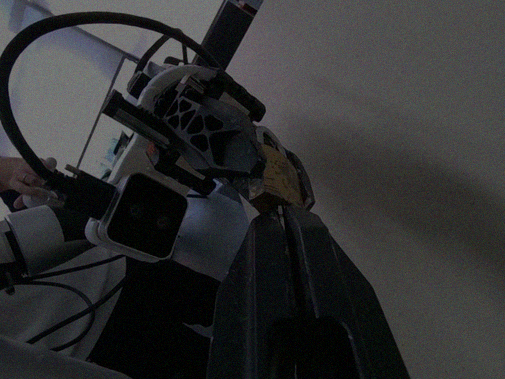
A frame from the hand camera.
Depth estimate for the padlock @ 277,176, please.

The camera sees the padlock @ 277,176 at a depth of 4.3 in.

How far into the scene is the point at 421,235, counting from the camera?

The estimated depth of the point at 421,235 from the camera is 7.4 in.

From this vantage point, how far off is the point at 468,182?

Looking through the camera, the point at 468,182 is about 6.9 in away.

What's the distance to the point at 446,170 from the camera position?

The photo places the point at 446,170 at a depth of 7.5 in.

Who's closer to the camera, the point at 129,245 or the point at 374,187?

Between the point at 374,187 and the point at 129,245, the nearer to the camera turns out to be the point at 129,245.

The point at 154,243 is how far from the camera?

The distance from the camera to the point at 154,243 is 7.5 in.

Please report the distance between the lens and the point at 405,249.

From the lens, the point at 405,249 is about 7.6 in away.

